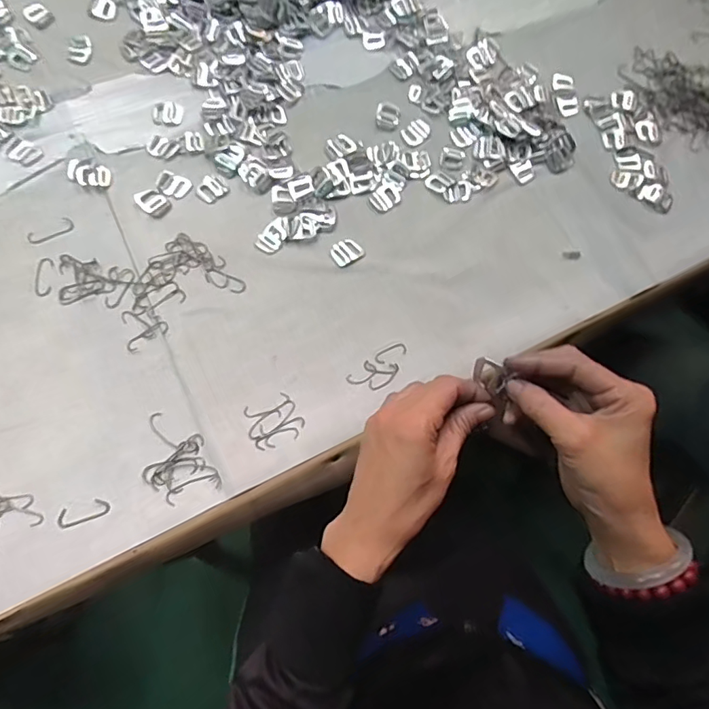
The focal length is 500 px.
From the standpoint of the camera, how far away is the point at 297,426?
468mm

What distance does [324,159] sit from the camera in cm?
56.7

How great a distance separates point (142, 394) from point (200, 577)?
0.82 meters

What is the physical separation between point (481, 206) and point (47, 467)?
19.87 inches

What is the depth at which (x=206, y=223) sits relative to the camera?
531mm

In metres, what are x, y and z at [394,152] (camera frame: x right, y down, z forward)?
(0.046, -0.231, 0.568)

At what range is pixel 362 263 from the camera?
1.728 ft

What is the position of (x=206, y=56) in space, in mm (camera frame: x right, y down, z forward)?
(-177, -356, 595)

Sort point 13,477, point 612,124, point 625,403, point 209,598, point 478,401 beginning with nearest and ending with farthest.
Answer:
point 625,403, point 478,401, point 13,477, point 612,124, point 209,598

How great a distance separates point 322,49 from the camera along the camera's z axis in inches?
24.13

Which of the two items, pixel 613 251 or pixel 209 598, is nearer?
pixel 613 251

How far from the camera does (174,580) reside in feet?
3.68

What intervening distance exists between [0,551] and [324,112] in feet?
1.81

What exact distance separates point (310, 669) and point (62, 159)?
1.838 feet

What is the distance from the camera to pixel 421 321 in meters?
0.51

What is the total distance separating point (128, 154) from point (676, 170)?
24.65 inches

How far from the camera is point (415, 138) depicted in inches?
22.65

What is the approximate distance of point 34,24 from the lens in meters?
0.61

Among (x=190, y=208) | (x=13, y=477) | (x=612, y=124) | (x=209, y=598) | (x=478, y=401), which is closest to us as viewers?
(x=478, y=401)

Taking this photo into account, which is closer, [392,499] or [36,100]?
[392,499]

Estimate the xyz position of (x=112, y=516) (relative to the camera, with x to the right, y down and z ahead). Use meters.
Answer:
(-0.211, 0.141, 0.434)

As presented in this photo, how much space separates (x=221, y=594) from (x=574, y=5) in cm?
125.4
